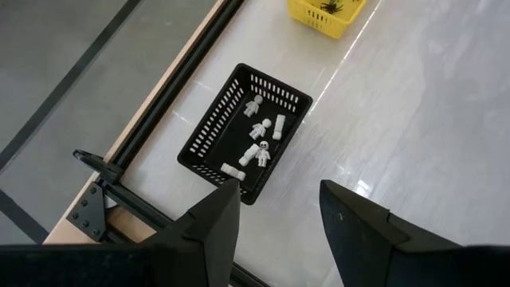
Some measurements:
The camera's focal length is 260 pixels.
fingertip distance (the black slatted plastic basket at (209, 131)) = 25.7 cm
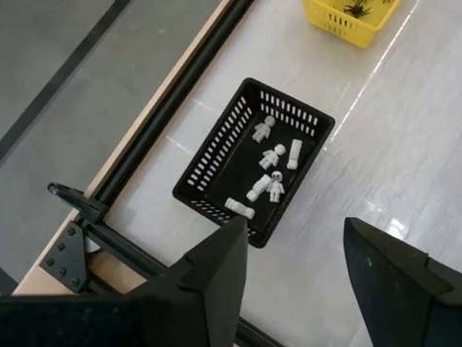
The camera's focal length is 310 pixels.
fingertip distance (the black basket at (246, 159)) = 27.3 cm
